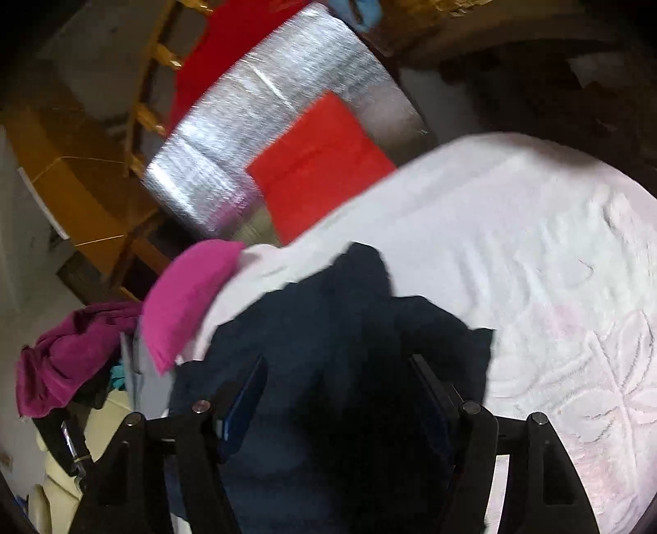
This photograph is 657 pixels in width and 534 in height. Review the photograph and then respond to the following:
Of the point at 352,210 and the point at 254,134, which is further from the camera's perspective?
the point at 254,134

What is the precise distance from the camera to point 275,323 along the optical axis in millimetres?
286

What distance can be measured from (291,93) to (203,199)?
1.833 feet

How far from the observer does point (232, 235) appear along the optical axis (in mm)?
1033

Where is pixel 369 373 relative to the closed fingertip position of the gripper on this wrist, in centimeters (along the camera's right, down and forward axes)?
(2.5, 2.4, 4.3)

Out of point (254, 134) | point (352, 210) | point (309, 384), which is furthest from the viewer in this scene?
point (254, 134)

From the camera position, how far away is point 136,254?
81.5cm

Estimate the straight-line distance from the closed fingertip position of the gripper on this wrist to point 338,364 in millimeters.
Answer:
65

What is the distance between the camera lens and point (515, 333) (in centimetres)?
16.7

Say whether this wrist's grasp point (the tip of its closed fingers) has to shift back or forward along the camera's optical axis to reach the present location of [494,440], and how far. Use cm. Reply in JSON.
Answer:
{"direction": "back", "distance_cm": 7.6}

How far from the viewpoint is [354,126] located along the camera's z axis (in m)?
0.645

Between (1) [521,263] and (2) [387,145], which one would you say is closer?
(1) [521,263]

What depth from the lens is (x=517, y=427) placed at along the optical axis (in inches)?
2.38

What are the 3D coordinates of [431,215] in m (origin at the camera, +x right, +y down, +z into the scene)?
(0.145, -0.108, 0.341)

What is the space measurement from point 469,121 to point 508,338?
895mm

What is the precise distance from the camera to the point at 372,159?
627 mm

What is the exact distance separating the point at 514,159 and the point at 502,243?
203mm

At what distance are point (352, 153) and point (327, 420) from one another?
0.670 m

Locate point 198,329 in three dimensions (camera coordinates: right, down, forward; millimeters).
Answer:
(-378, 116, 630)

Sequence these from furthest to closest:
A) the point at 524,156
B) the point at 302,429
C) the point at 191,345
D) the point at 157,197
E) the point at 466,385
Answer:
the point at 157,197 → the point at 191,345 → the point at 524,156 → the point at 302,429 → the point at 466,385

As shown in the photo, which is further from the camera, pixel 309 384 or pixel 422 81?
pixel 422 81

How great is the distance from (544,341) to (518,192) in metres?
0.211

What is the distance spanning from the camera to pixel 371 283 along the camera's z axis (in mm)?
236

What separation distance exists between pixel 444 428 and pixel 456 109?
3.224 feet

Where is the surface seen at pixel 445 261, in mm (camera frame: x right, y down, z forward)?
(128, -31, 268)

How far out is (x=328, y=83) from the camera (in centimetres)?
62.9

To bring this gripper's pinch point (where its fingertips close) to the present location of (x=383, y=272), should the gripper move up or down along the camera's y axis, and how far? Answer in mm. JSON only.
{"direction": "up", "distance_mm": 52}
